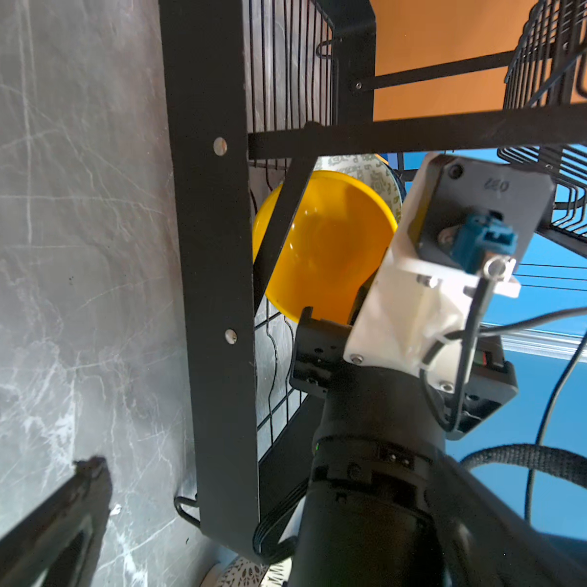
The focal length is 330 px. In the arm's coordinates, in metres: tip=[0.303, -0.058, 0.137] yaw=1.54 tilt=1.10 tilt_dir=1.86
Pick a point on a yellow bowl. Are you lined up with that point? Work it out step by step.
Yellow bowl: at (341, 231)
Going straight down, the gripper lands at: (26, 380)
Error right in the image ≈ 0.184 m
Error up in the image ≈ 0.062 m
Image right, in the arm's axes = (cos(yaw), sin(yaw)) = (cos(1.54), sin(1.54)) = (0.031, 1.000)
Image up, in the arm's axes = (-sin(yaw), cos(yaw)) = (-1.000, 0.031)
Move = error right · image right + error up · image up = 0.184 · (0.031, 1.000) + 0.062 · (-1.000, 0.031) = (-0.056, 0.186) m
Target = tip + move = (0.303, -0.058) + (-0.056, 0.186) = (0.247, 0.128) m
Distance to move = √((-0.056)² + 0.186²) = 0.194 m
Lined up (within 0.02 m)? 0.194 ≥ 0.02, so no
